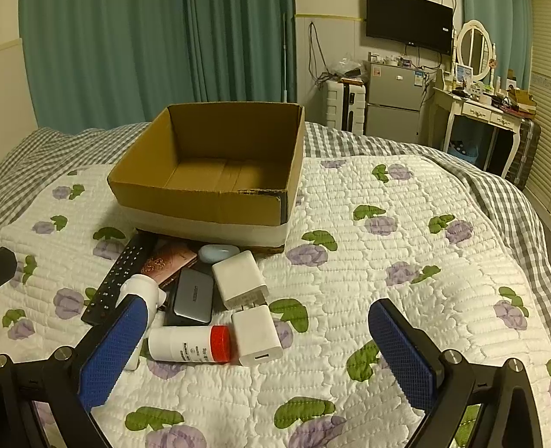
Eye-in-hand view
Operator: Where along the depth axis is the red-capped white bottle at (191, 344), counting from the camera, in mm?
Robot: About 218mm
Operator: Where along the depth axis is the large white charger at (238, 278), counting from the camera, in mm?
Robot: About 280mm
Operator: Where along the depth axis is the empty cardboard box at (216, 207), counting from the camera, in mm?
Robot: About 268mm
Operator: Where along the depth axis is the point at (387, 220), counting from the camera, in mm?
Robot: About 357mm
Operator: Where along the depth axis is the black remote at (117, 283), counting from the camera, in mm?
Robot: About 263mm
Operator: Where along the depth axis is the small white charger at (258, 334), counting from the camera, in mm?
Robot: About 231mm
